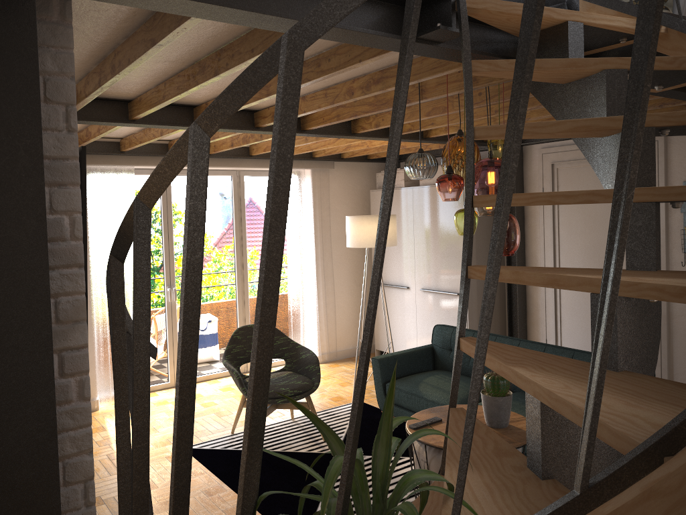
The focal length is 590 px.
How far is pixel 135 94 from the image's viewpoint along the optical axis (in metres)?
3.54

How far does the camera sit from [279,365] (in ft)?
22.5

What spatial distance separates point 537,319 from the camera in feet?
19.3

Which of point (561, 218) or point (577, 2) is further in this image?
point (561, 218)

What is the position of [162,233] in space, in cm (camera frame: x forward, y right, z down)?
(607, -184, 1)

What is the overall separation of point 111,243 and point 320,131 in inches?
91.9

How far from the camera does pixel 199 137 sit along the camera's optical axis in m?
1.13

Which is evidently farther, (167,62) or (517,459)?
(167,62)

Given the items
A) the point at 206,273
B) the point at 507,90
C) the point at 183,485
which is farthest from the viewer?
the point at 206,273

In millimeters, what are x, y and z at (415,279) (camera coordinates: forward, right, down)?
(6470, 792, 520)

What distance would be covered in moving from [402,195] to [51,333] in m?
5.36

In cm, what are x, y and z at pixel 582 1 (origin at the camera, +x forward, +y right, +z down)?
(274, 110, -107)

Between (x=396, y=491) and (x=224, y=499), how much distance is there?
2785 mm

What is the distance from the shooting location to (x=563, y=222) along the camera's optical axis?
5.60m

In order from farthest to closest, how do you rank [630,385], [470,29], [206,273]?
1. [206,273]
2. [470,29]
3. [630,385]

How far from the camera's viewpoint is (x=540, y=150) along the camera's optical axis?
18.8ft

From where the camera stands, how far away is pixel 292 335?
6.65 metres

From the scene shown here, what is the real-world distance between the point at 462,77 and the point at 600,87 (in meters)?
1.17

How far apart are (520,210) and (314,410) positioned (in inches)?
113

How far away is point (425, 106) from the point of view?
13.4 feet

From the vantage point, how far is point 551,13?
7.13ft

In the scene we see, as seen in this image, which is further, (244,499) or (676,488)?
(244,499)

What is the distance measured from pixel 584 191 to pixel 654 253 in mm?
252
